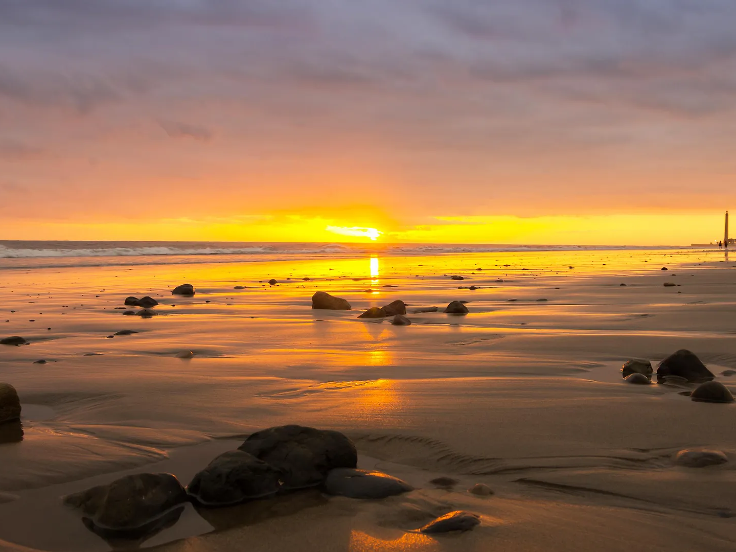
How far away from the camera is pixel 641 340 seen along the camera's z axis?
16.2ft

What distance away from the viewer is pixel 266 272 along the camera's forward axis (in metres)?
18.4

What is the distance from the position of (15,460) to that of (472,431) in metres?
1.89

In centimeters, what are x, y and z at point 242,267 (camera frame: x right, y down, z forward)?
(-457, -30, 2202)

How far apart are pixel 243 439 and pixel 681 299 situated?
7604 mm

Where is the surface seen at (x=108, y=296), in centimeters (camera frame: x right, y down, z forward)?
(-451, 35, 1054)

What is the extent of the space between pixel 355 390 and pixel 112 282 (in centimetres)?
1217

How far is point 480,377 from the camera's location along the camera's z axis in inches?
148

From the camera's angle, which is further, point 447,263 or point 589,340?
point 447,263

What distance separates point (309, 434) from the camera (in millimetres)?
2284

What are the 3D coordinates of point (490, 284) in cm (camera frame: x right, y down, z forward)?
(254, 18, 1239)

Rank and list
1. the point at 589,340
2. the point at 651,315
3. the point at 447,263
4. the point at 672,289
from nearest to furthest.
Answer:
1. the point at 589,340
2. the point at 651,315
3. the point at 672,289
4. the point at 447,263

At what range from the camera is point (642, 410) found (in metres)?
2.86

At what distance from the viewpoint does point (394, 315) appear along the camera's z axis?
23.5 feet

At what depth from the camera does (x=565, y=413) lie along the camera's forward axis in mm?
2883

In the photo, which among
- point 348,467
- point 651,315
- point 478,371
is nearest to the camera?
point 348,467

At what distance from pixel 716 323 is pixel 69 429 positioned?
5.72 m

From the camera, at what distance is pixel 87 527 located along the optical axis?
6.09 feet

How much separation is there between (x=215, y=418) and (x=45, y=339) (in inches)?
145

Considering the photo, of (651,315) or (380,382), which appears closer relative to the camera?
(380,382)

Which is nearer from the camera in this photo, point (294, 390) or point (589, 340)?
point (294, 390)

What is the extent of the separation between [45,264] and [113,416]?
945 inches

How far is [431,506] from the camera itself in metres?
1.94
